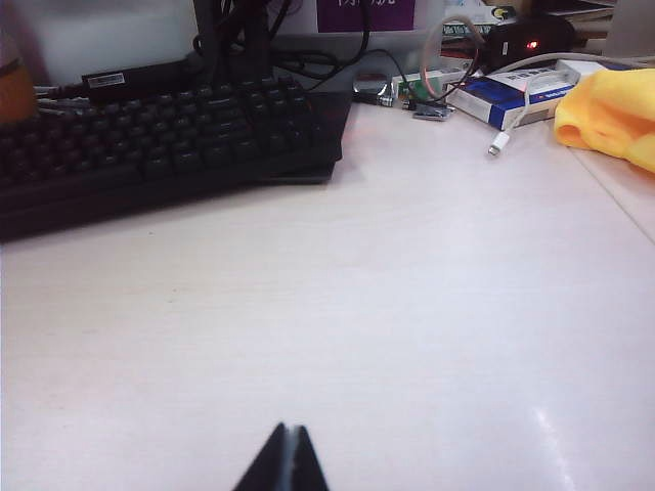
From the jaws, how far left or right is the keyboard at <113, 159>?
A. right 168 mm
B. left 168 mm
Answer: B.
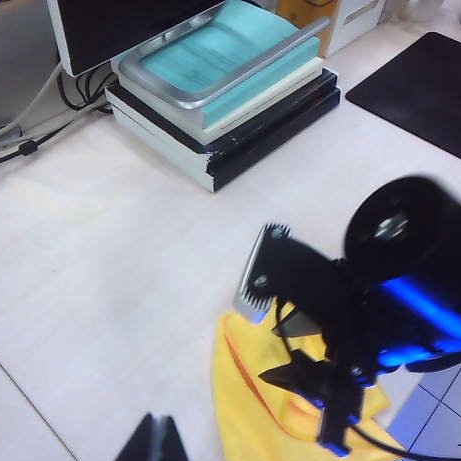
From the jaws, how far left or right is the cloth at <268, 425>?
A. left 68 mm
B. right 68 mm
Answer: B.
